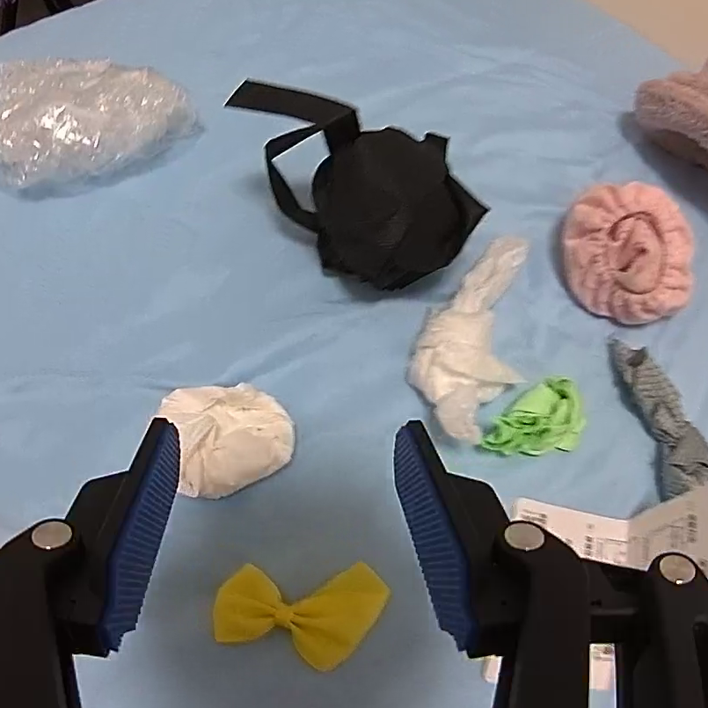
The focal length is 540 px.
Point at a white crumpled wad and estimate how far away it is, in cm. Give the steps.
Pixel: (230, 436)
Endpoints: (216, 386), (244, 487)
Span in pixels = sqrt((244 - 216)**2 + (487 - 386)**2) = 105 px
Physical span ~ 4.5 cm
Distance from the camera = focal length * physical span / span in pixels = 540 * 4.5 / 105 = 23.1 cm
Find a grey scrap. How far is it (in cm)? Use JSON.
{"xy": [669, 426], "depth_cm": 22.1}
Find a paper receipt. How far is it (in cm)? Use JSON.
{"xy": [612, 529], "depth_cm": 20.9}
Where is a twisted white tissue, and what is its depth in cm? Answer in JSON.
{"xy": [463, 349], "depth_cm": 22.8}
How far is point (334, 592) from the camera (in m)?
0.193
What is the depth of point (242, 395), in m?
0.229
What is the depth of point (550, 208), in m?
0.335
